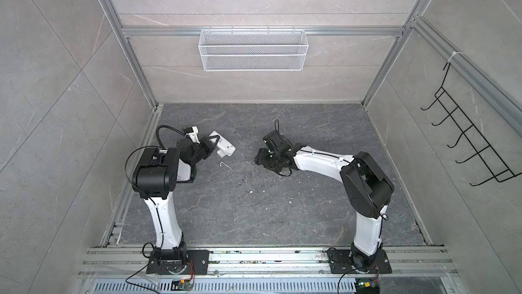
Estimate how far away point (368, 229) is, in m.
0.580
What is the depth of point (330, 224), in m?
0.833
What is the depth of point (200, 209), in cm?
86.7
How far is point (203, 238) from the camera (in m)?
0.801
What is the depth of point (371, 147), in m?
1.054
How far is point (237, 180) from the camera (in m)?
0.942
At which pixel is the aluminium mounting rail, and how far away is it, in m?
(407, 261), 0.767 m
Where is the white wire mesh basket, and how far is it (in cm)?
(280, 52), 90.2 cm
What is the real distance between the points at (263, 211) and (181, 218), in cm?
31.5
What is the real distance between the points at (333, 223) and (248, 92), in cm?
72.9
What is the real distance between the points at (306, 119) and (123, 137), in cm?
88.4
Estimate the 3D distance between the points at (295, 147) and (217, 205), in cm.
40.4
